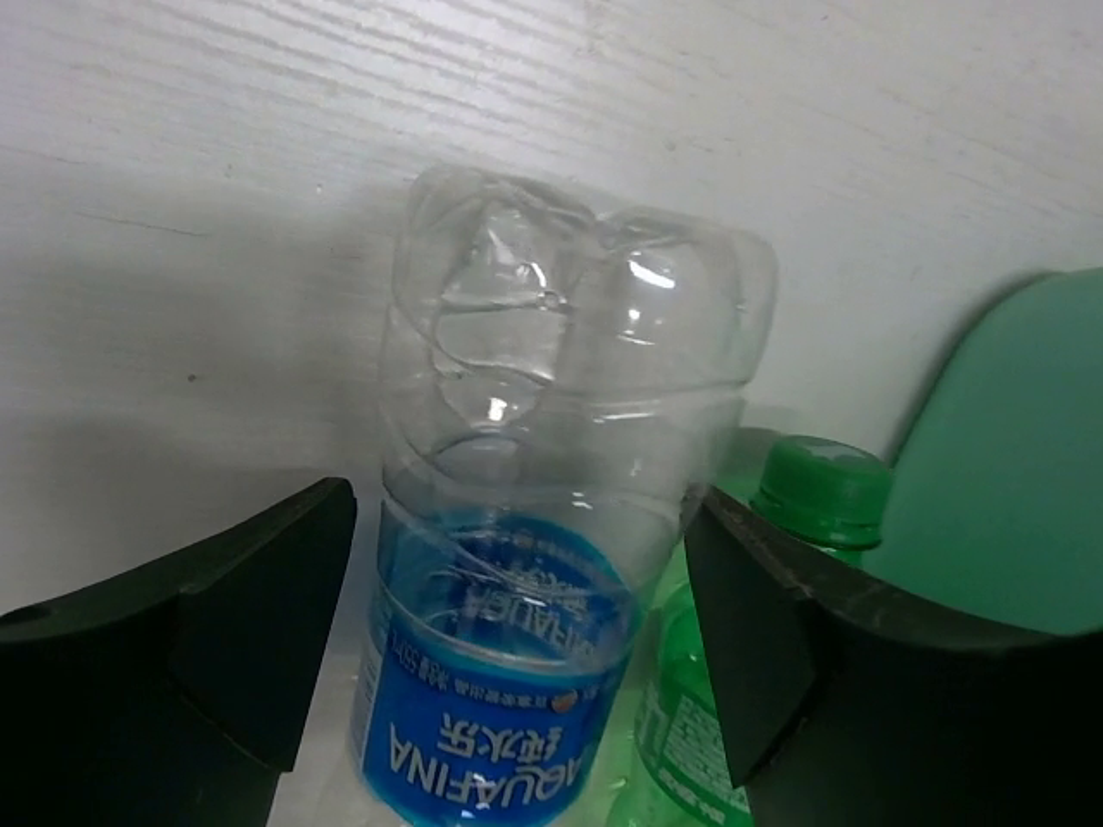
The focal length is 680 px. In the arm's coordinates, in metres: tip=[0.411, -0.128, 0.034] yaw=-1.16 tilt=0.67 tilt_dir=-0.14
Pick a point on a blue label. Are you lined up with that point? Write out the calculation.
Blue label: pixel (500, 659)
Where the gripper would land if it went straight down: (514, 496)
Offset right in the image ≈ -0.016 m
Offset up in the image ≈ -0.014 m
Image right, in the arm's axes = (cos(yaw), sin(yaw)) = (cos(-1.16), sin(-1.16)) = (0.399, -0.917)
Image up, in the arm's axes = (-sin(yaw), cos(yaw)) = (0.917, 0.399)
Move = offset right × image right + offset up × image up = -0.016 × (0.399, -0.917) + (-0.014) × (0.917, 0.399) = (-0.019, 0.009) m
Target = tip + move = (0.411, -0.128) + (-0.019, 0.009) = (0.392, -0.119) m
Length of the move = √((-0.019)² + 0.009²) = 0.021 m
Lined up (within 0.02 m)? 0.021 ≥ 0.02, so no
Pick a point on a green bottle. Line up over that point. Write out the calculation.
Green bottle: pixel (821, 490)
Where the gripper would land if it went straight down: (514, 496)
Offset right in the image ≈ 0.070 m
Offset up in the image ≈ -0.003 m
Image right, in the arm's axes = (cos(yaw), sin(yaw)) = (cos(-1.16), sin(-1.16)) = (0.399, -0.917)
Image up, in the arm's axes = (-sin(yaw), cos(yaw)) = (0.917, 0.399)
Move = offset right × image right + offset up × image up = 0.070 × (0.399, -0.917) + (-0.003) × (0.917, 0.399) = (0.025, -0.065) m
Target = tip + move = (0.411, -0.128) + (0.025, -0.065) = (0.436, -0.193) m
Length of the move = √(0.025² + (-0.065)²) = 0.070 m
Lined up already (within 0.02 m)? 0.070 ≥ 0.02, so no
